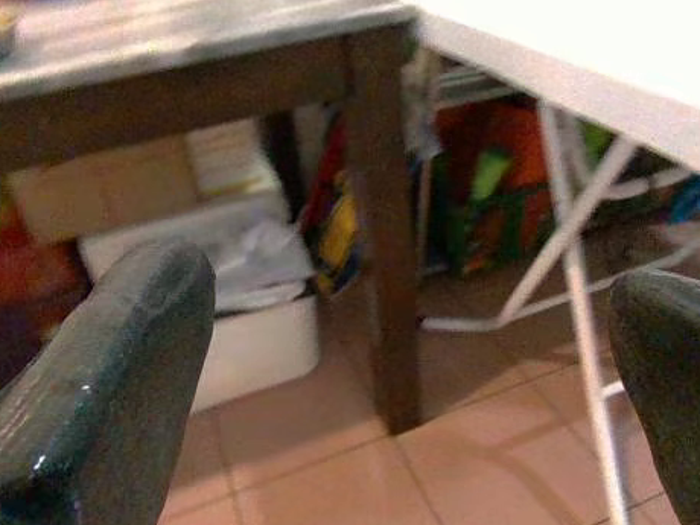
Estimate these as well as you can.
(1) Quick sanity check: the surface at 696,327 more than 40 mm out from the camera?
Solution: yes
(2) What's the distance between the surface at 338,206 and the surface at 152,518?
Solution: 1088 mm
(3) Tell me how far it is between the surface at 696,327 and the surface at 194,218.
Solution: 1140 mm
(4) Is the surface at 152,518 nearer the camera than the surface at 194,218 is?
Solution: yes
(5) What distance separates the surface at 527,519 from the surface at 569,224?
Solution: 447 mm
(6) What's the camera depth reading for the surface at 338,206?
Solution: 1158 mm
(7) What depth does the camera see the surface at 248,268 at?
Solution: 1059 mm
